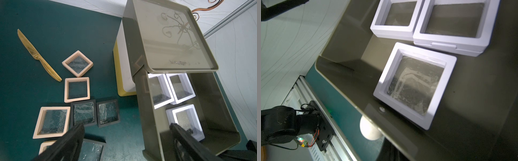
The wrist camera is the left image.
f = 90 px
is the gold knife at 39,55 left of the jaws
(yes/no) yes
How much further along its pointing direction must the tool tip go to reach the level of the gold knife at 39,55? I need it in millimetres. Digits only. 224
